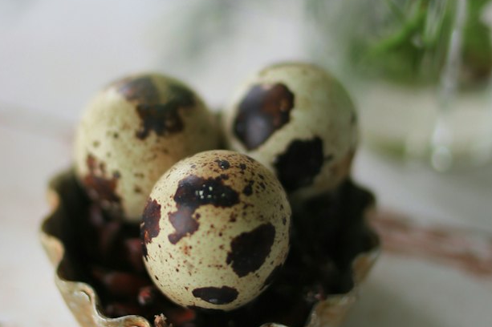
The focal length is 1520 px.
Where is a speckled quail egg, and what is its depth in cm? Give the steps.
Pixel: (215, 230)
Opposite edges: (188, 305), (242, 153)
Apparent size = √((242 − 188)² + (305 − 153)²) = 161 px
Physical size ≈ 2.9 cm
Distance from the camera = focal length × physical size / apparent size = 1520 × 2.9 / 161 = 27.4 cm
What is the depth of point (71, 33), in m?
0.40
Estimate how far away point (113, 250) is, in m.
0.30
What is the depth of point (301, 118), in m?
0.30
